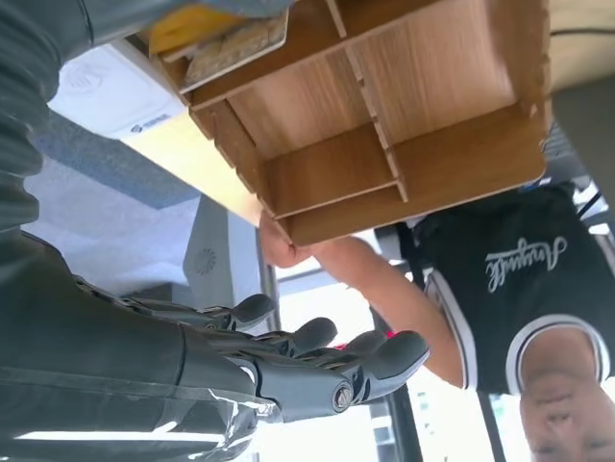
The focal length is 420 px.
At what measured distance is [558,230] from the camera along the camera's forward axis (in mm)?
855

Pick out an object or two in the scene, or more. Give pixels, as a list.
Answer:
- white card reader [117,91]
- tray [411,126]

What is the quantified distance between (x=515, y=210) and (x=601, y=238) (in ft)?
0.586

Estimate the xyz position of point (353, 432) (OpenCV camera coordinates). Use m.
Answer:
(0.414, 1.818, 3.686)

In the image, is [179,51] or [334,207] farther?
[334,207]

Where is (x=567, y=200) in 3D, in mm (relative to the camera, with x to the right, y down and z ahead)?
(566, -66, 882)

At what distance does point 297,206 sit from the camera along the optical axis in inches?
12.21

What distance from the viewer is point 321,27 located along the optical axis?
0.228 meters

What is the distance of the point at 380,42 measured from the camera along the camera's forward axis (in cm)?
26.5

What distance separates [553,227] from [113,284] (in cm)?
325.6

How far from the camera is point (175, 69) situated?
0.788 ft

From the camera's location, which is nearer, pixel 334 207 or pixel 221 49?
pixel 221 49

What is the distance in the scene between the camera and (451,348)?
83.9 centimetres

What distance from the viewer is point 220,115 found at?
11.18 inches

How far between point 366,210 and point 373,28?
0.137m

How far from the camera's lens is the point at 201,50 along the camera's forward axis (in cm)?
22.2

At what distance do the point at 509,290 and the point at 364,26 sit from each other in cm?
78.0
